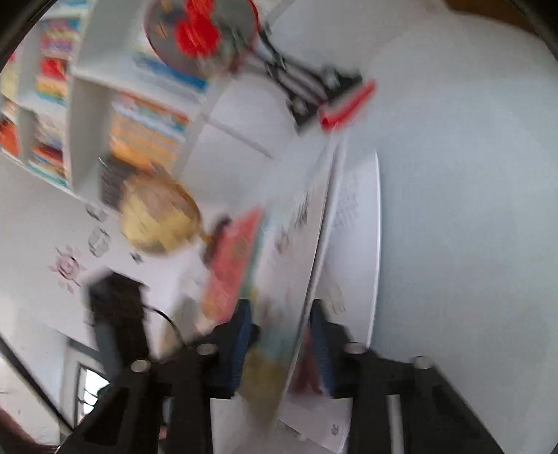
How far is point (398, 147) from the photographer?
0.163m

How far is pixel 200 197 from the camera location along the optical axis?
598mm

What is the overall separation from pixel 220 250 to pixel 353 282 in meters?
0.341

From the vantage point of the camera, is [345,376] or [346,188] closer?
[345,376]

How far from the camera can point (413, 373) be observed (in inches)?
2.25

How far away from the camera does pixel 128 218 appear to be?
15.30 inches

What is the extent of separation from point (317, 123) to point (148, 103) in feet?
1.330

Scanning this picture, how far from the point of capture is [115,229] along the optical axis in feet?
5.224

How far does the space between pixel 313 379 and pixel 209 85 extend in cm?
47.0

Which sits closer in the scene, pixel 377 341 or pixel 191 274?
pixel 377 341

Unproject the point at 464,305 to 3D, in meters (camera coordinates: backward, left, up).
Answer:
(-0.077, -0.092, -0.036)

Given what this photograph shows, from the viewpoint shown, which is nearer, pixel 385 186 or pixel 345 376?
pixel 345 376

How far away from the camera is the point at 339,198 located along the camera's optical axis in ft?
0.618

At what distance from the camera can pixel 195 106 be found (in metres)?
0.410

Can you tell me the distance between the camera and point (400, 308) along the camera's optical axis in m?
0.108

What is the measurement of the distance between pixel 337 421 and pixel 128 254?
1980 millimetres

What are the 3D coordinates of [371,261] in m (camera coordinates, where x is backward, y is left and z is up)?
(-0.131, -0.058, -0.020)
